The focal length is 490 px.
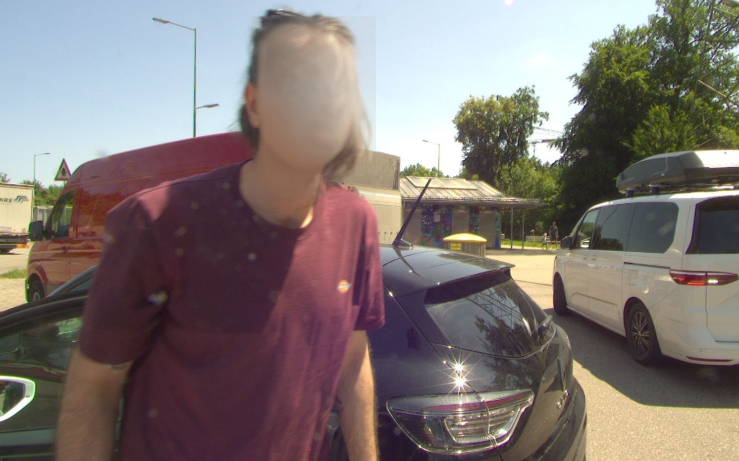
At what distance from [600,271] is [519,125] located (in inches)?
2297

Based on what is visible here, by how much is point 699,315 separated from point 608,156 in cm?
4964

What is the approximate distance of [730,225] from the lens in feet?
14.0

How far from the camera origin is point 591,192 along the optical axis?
164ft

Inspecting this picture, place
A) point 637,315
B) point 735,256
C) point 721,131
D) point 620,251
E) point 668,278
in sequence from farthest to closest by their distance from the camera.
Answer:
point 721,131
point 620,251
point 637,315
point 668,278
point 735,256

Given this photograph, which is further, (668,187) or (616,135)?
(616,135)

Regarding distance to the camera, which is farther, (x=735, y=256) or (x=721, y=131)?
(x=721, y=131)

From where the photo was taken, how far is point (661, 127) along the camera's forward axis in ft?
101

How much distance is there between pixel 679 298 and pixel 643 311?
74 cm

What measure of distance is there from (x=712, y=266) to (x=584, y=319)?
12.8 ft

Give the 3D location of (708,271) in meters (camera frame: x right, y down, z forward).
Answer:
(3.14, 0.37, 4.30)

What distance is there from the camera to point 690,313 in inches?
172

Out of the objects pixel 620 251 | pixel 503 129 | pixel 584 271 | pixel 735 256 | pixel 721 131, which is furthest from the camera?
pixel 503 129

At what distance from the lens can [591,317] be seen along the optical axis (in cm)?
679

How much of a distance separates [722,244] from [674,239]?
38 cm

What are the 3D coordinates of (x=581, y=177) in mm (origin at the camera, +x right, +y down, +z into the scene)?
(21831, -5262, 48618)

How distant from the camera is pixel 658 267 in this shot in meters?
4.93

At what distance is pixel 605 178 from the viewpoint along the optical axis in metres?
47.6

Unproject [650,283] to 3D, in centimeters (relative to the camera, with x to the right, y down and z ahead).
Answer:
(301, 55, 502)

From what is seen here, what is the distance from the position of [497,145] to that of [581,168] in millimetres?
15013

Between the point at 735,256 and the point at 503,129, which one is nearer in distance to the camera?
the point at 735,256

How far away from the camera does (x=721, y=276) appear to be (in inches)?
167

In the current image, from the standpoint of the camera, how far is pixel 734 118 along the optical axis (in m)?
49.3
